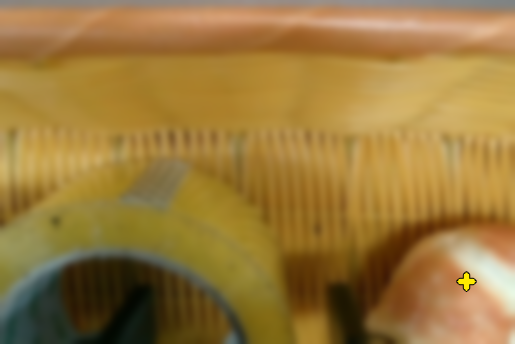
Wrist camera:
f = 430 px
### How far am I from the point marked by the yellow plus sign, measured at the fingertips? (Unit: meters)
0.081 m

